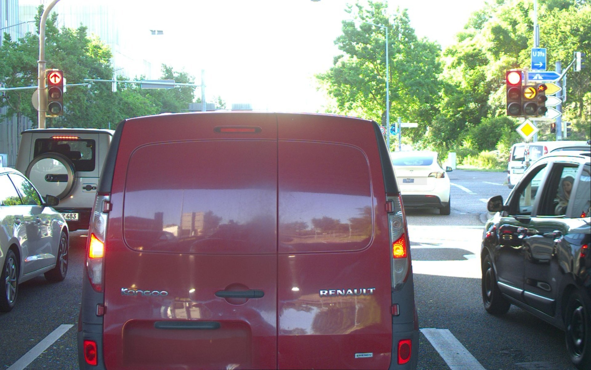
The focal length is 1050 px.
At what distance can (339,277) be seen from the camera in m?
5.11

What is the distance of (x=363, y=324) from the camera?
5.12m

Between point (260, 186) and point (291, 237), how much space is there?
0.95 feet

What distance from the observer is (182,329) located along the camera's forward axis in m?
5.08

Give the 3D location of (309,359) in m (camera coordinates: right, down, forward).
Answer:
(0.08, 0.85, 5.08)

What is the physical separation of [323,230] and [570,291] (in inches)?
142

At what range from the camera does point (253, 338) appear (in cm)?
508

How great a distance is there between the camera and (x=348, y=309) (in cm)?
508

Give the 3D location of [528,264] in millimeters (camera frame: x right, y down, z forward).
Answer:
(2060, 723, 9252)

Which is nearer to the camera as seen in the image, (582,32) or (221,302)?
(221,302)

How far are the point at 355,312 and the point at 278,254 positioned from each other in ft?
1.55

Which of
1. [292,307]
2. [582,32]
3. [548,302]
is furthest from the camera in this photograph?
[582,32]

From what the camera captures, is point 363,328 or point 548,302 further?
point 548,302

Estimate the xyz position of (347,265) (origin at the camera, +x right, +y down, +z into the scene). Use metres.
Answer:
(0.26, 0.40, 5.09)

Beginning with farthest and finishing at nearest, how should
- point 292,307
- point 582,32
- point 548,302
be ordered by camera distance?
point 582,32 → point 548,302 → point 292,307

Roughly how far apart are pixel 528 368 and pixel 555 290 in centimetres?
83

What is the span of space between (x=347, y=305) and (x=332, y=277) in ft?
0.52

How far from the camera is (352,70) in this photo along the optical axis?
2926 inches

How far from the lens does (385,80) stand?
7305 cm

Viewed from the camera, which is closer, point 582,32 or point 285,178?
point 285,178

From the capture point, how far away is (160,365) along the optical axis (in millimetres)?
5031

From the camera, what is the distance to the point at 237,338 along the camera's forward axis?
199 inches

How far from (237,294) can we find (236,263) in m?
0.16
